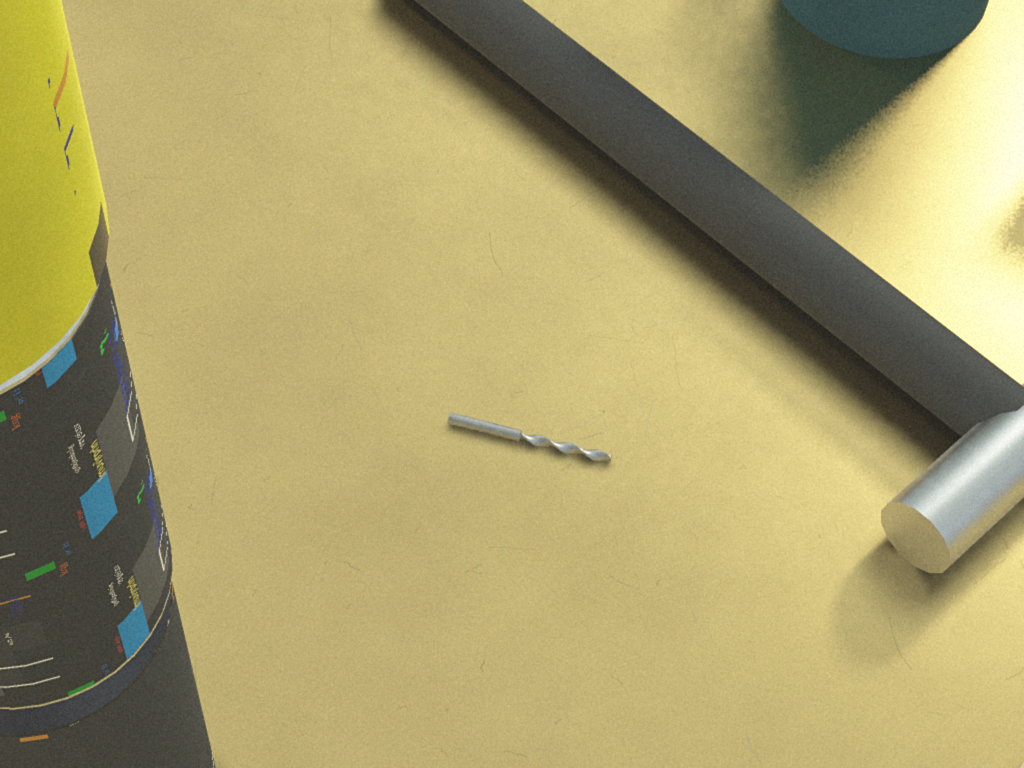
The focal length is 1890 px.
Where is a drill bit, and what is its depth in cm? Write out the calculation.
Location: (520, 436)
Endpoints: (448, 417), (611, 458)
Apparent span = √((611 - 448)² + (458 - 417)²) = 168 px
Actual span ≈ 5.4 cm
Distance = focal length × actual span / apparent span = 1890 × 5.4 / 168 = 60.8 cm
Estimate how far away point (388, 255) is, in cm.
65.1
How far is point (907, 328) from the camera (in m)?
0.609
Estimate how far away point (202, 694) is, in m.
0.554
